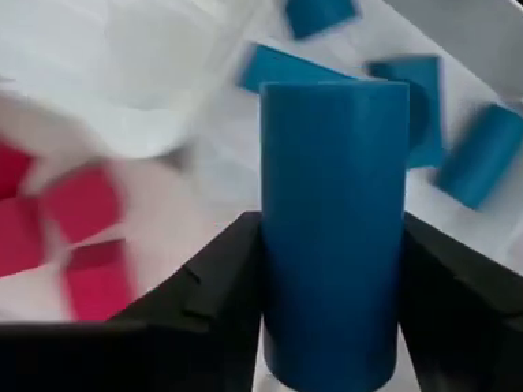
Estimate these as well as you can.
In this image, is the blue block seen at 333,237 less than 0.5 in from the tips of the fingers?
No
